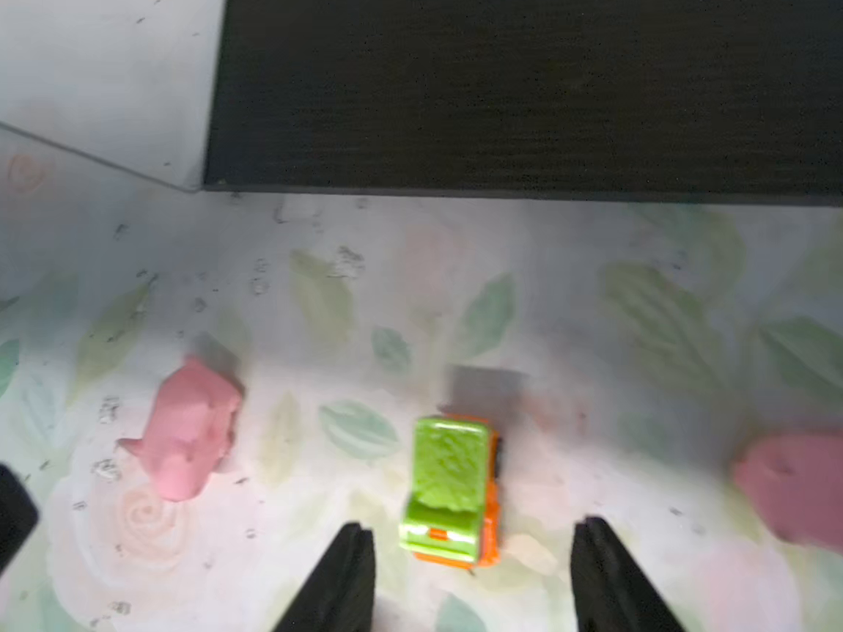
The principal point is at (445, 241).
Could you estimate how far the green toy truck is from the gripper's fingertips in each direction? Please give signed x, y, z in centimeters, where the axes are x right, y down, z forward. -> (-0.3, 2.8, 6.6)
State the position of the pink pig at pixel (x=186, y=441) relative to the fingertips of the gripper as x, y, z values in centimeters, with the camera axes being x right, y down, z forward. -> (-10.4, 1.5, 9.2)
